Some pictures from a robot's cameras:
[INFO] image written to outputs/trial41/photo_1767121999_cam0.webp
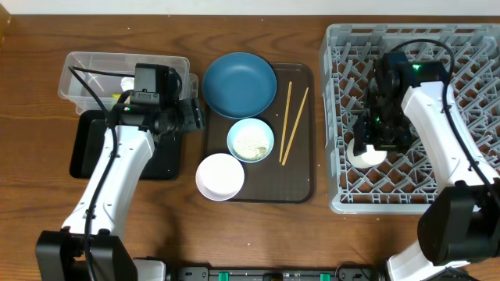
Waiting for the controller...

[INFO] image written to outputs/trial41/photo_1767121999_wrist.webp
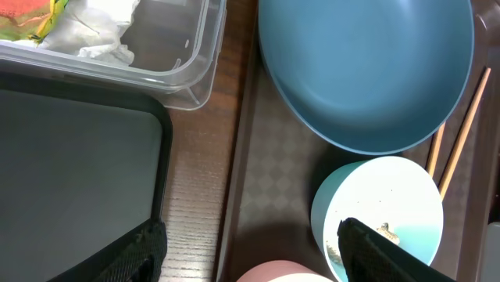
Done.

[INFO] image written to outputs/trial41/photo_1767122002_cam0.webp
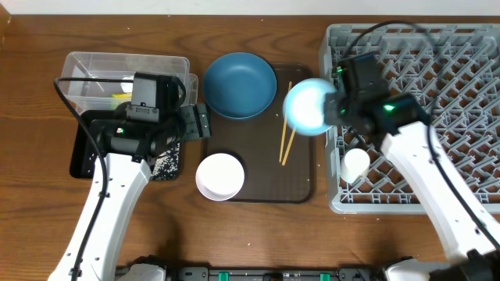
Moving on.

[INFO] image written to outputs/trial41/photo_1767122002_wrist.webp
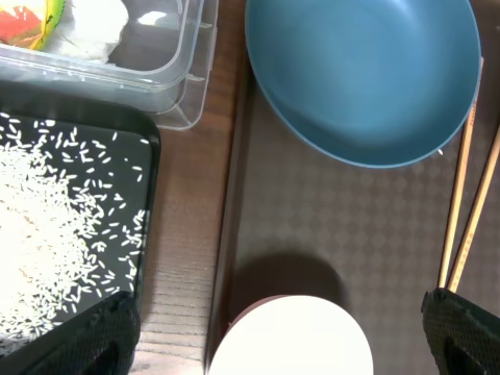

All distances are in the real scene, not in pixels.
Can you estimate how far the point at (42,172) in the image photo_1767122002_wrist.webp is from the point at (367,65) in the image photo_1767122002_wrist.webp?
Best guess: 280 mm.
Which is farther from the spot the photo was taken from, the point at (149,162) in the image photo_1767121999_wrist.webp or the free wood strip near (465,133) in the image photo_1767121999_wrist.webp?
the free wood strip near (465,133) in the image photo_1767121999_wrist.webp
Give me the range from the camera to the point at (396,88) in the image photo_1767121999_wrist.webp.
Somewhere near 255 mm.
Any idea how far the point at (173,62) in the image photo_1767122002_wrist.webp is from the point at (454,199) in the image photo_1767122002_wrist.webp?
Close to 280 mm.
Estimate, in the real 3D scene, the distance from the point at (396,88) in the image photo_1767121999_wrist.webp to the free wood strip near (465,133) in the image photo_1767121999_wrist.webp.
Roughly 110 mm in a straight line.
